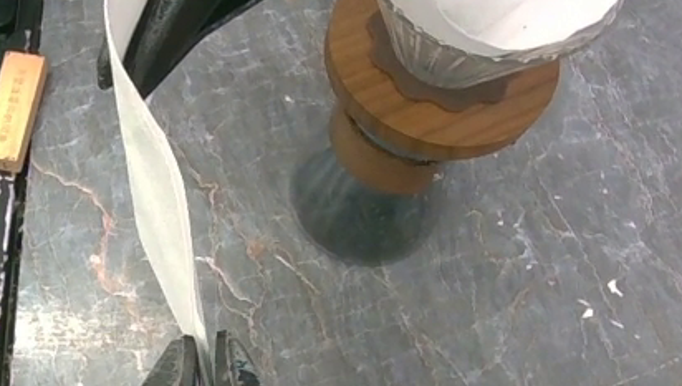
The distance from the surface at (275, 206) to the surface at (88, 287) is 12.0 centimetres.
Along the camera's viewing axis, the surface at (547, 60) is 26.3 centimetres out.
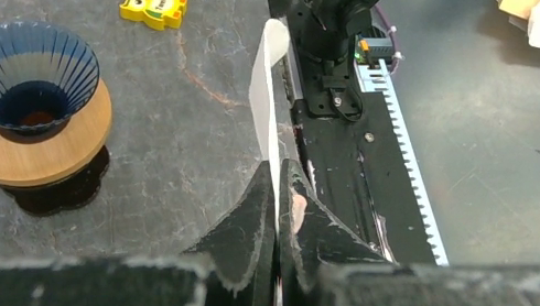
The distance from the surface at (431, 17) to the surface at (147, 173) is 44.4 centimetres.
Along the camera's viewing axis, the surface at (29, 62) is 37.7 centimetres out.
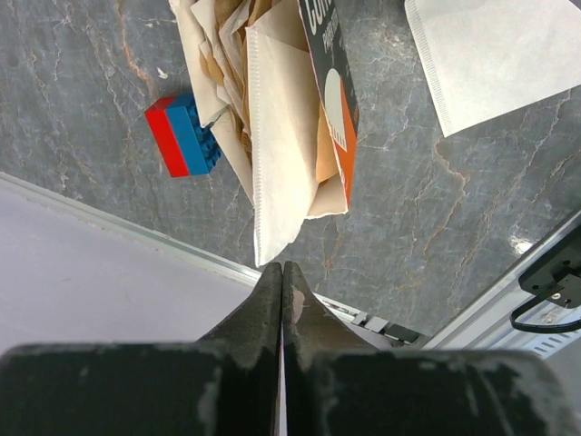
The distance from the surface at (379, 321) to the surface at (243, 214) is 23.4 centimetres.
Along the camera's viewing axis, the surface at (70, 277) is 45.4 centimetres out.
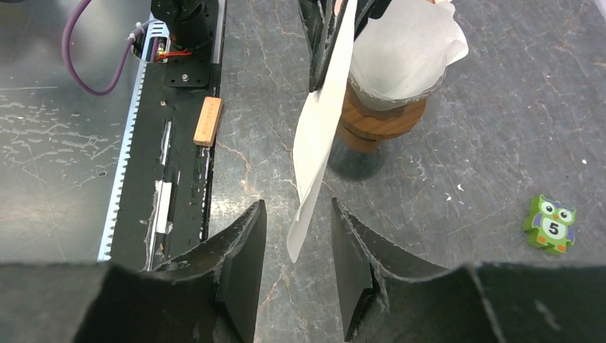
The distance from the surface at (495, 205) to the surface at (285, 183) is 29.5 centimetres.
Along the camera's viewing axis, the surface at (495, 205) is 42.8 centimetres out.
